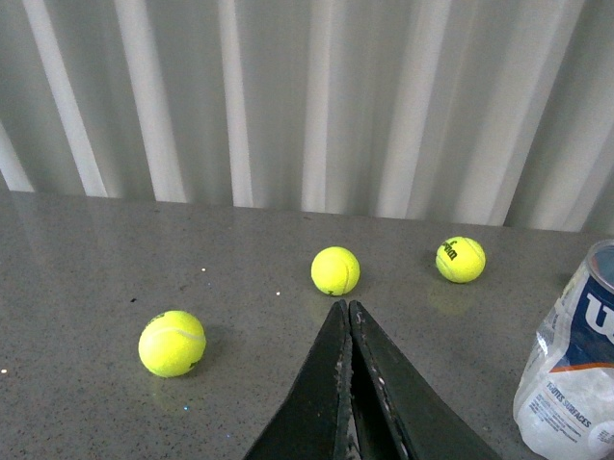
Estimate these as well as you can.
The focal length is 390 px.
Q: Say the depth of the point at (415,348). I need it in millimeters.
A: 466
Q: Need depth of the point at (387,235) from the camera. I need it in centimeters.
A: 69.8
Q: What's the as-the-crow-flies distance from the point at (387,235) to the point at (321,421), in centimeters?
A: 65.4
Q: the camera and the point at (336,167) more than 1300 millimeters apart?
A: No.
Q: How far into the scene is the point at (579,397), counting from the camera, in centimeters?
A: 31.0
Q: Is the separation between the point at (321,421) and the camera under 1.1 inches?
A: No.
